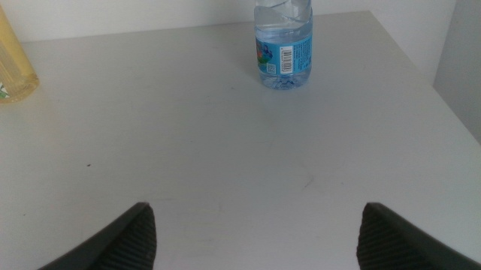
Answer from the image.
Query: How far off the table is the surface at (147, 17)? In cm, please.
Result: Approx. 2 cm
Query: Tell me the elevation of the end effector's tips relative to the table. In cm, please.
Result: Approx. 13 cm
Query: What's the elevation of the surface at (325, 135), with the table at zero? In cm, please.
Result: Approx. 0 cm
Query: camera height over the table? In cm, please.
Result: Approx. 23 cm
